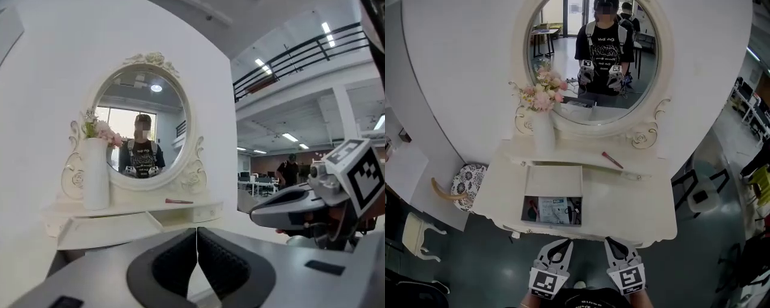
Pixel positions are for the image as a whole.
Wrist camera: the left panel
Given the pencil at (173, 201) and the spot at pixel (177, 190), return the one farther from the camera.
The spot at pixel (177, 190).
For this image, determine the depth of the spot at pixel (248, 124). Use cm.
Around 368.4 cm.
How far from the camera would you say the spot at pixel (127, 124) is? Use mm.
Around 526 mm.
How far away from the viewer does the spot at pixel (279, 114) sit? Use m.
Around 2.836 m.
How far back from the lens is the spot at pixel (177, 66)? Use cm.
Around 64.0 cm.
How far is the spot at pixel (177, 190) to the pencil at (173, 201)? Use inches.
Around 3.6 in.
